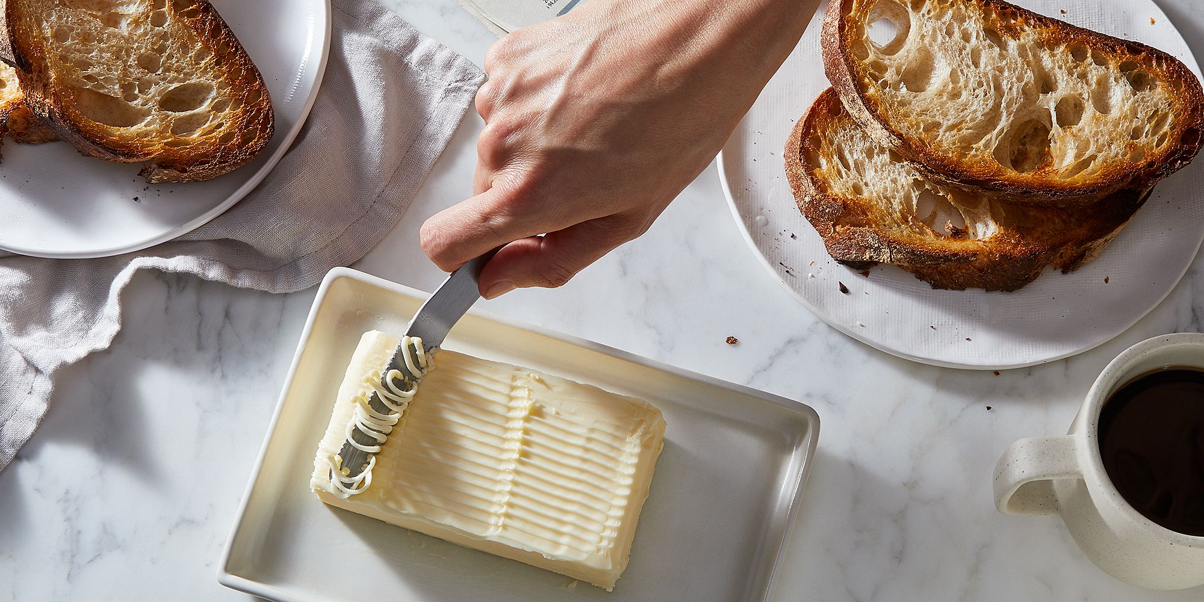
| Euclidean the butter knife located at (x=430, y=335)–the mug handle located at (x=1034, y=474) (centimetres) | 20.7 |
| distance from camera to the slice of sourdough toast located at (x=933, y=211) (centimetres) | 42.5 |
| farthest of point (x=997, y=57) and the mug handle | point (x=997, y=57) |
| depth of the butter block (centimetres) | 38.2 |
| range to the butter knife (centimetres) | 38.4 |
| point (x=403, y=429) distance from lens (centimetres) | 38.2 |
